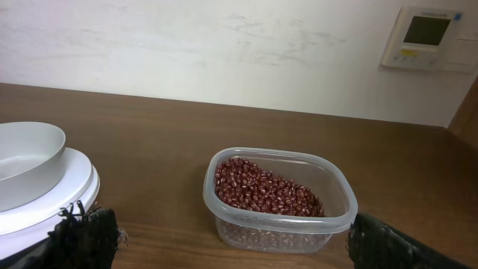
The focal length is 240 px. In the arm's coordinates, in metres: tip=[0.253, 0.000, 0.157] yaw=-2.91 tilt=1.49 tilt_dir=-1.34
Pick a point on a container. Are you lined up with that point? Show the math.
Container: at (251, 230)
Where the gripper would land if lowered vertically: below the picture
Gap right in the picture ≈ 0.025 m
Gap up in the picture ≈ 0.100 m
Picture right, in the arm's axes = (cos(yaw), sin(yaw)) = (cos(-2.91), sin(-2.91)) = (-0.973, -0.230)
Picture up, in the arm's axes = (-sin(yaw), cos(yaw)) = (0.230, -0.973)
Move = gap right × picture right + gap up × picture up = 0.025 × (-0.973, -0.230) + 0.100 × (0.230, -0.973) = (-0.001, -0.103) m
New position = tip + move = (0.253, 0.000) + (-0.001, -0.103) = (0.252, -0.103) m
Length of the move = √((-0.001)² + (-0.103)²) = 0.103 m
Lined up (within 0.02 m)? 0.103 ≥ 0.02, so no
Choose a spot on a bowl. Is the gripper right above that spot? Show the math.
Bowl: at (32, 140)
Where the gripper would land if lowered vertically: below the picture
Gap right in the picture ≈ -0.252 m
Gap up in the picture ≈ 0.192 m
Picture right, in the arm's axes = (cos(yaw), sin(yaw)) = (cos(-2.91), sin(-2.91)) = (-0.973, -0.230)
Picture up, in the arm's axes = (-sin(yaw), cos(yaw)) = (0.230, -0.973)
Move = gap right × picture right + gap up × picture up = -0.252 × (-0.973, -0.230) + 0.192 × (0.230, -0.973) = (0.289, -0.129) m
New position = tip + move = (0.253, 0.000) + (0.289, -0.129) = (0.542, -0.129) m
Length of the move = √(0.289² + (-0.129)²) = 0.316 m
Lined up (within 0.02 m)? 0.316 ≥ 0.02, so no
